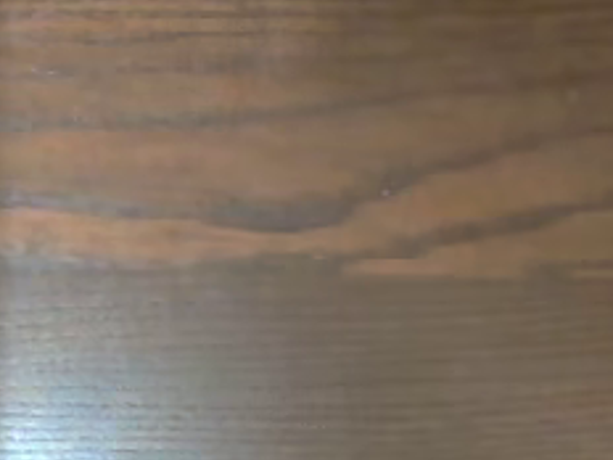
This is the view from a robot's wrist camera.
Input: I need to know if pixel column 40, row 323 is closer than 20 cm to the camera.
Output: no
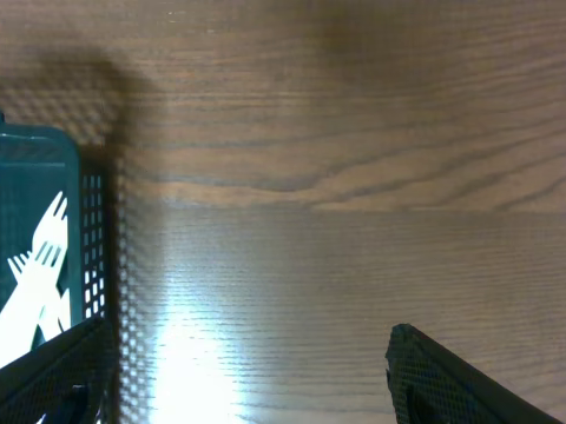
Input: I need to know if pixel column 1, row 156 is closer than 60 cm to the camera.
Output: yes
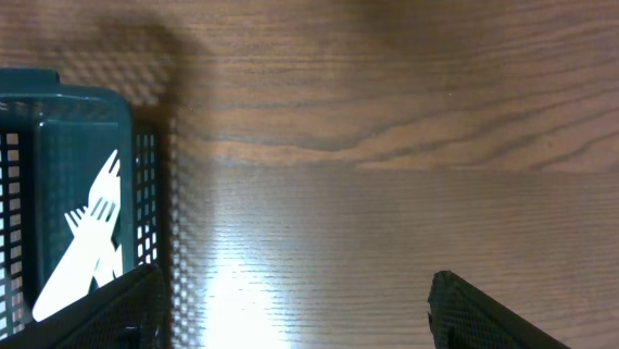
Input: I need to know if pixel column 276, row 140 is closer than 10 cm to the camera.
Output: no
